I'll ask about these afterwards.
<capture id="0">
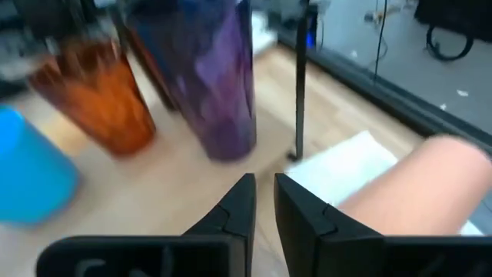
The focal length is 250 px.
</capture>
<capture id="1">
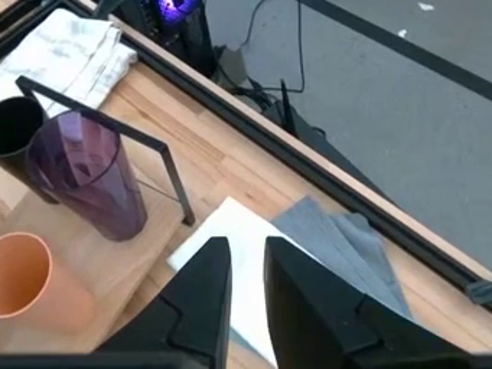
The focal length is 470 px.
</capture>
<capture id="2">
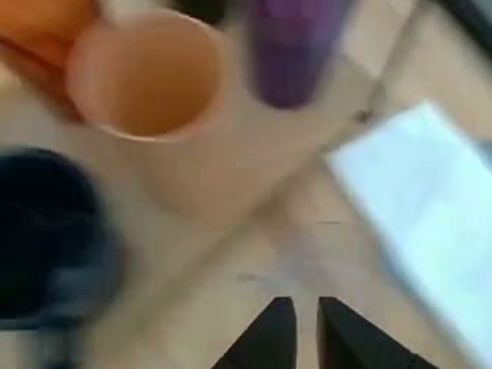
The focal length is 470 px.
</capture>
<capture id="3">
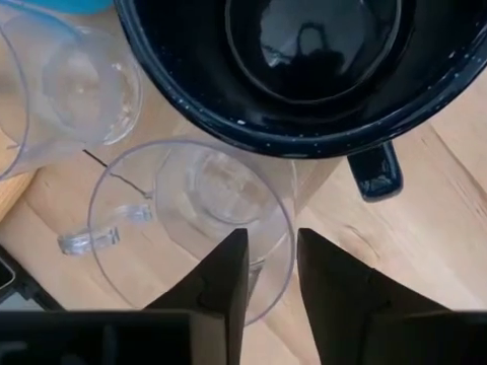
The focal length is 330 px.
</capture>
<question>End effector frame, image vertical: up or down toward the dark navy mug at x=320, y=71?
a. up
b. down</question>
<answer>a.</answer>
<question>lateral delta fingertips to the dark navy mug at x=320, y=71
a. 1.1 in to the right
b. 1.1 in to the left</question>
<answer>a.</answer>
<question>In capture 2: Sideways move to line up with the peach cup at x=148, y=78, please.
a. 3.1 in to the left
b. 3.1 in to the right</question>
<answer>a.</answer>
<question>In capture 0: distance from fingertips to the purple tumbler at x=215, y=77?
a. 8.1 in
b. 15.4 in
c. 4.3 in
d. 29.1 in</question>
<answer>c.</answer>
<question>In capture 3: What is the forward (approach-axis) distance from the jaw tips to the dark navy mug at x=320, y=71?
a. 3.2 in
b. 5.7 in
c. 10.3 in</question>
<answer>a.</answer>
